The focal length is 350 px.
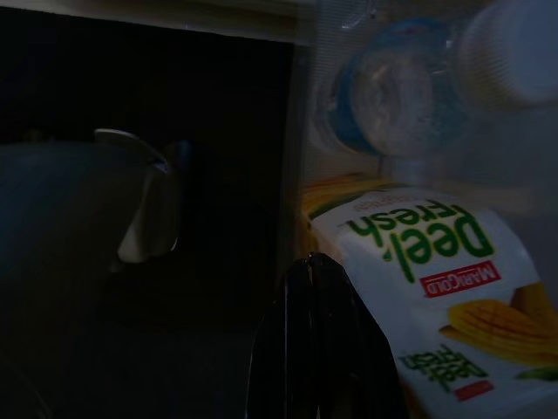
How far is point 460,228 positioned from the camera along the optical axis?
11.7cm

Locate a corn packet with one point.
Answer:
[435,263]

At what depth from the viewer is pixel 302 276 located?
0.089m

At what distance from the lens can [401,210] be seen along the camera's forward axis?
0.125 metres

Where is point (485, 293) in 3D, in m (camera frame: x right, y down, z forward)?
(0.063, 0.027, 0.106)

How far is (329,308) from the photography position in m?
0.074

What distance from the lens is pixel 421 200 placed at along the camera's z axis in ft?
0.427

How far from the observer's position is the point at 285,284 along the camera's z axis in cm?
8.7

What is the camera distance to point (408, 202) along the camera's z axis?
0.131 metres

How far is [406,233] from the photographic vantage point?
0.117 meters
